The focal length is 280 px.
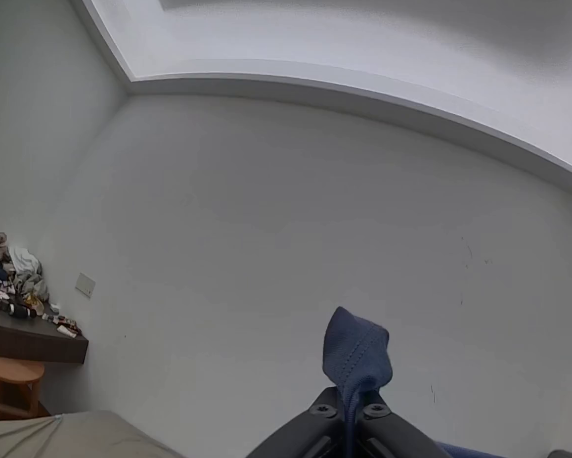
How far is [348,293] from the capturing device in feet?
3.489

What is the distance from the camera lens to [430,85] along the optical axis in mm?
1244

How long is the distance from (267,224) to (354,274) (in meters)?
0.442

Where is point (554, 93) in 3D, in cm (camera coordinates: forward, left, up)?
(81.8, -120.4, 72.9)

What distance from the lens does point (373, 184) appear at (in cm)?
123.9

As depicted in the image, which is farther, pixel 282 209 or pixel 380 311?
pixel 282 209

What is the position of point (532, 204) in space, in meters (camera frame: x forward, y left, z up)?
(1.038, -1.212, 0.171)

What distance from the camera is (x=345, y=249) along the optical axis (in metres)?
1.139

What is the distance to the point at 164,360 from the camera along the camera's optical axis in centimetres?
110.8

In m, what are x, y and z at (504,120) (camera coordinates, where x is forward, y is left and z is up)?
(1.119, -1.099, 0.633)

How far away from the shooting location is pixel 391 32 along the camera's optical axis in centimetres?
111.0

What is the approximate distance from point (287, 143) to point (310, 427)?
4.752 feet

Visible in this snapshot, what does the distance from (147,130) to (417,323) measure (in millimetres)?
1954

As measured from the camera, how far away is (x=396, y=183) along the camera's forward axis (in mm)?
1221

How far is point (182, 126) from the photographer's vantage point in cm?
166.9

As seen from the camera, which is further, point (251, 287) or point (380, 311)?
point (251, 287)

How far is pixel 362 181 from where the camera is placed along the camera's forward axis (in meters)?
1.259

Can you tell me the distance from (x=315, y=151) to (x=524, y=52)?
3.693ft

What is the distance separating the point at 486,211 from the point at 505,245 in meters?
0.187

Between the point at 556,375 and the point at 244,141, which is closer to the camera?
the point at 556,375

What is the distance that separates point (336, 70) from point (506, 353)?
1.675 meters
